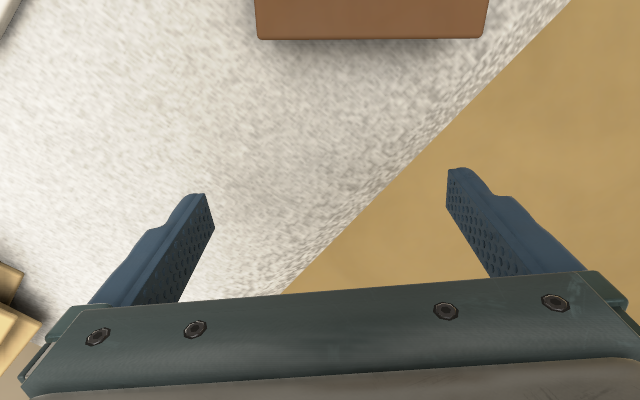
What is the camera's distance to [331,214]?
0.730 feet

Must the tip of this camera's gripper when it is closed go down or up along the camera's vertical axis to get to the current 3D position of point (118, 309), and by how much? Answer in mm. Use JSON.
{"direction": "down", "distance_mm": 25}

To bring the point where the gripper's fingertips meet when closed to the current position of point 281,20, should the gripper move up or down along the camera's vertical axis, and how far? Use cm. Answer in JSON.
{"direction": "up", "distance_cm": 6.9}

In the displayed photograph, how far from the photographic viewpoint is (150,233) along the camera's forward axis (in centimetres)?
13.3

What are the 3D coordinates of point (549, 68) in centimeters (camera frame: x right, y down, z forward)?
(59.7, -34.2, 90.6)

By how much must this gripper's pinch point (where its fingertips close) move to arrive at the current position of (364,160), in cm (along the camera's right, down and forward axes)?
(2.3, -2.3, 3.8)

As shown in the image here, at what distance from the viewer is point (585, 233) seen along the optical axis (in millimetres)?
1151

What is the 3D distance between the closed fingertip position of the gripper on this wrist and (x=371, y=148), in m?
0.05

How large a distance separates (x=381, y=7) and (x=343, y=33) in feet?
0.06

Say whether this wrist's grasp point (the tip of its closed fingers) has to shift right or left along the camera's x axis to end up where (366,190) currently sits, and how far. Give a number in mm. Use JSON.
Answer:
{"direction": "right", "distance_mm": 27}

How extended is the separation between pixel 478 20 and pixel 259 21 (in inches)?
3.34

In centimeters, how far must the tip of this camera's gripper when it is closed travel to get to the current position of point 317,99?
5.4

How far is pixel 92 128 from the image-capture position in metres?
0.19

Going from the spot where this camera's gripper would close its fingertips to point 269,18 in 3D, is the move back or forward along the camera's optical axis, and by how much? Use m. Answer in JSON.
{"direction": "back", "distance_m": 0.029}

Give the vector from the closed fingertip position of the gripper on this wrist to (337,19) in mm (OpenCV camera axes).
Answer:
(4, -70, -29)

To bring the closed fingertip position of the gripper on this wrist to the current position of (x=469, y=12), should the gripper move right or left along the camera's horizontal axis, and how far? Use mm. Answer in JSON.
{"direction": "right", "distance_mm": 54}

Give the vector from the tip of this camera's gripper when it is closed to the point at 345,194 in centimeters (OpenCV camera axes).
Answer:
(1.3, -0.3, 5.1)

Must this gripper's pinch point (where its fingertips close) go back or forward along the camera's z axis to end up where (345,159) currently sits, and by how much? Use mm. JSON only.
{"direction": "forward", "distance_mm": 35}

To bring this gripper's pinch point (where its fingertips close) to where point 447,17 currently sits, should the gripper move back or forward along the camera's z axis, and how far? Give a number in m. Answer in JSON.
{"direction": "back", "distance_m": 0.029}
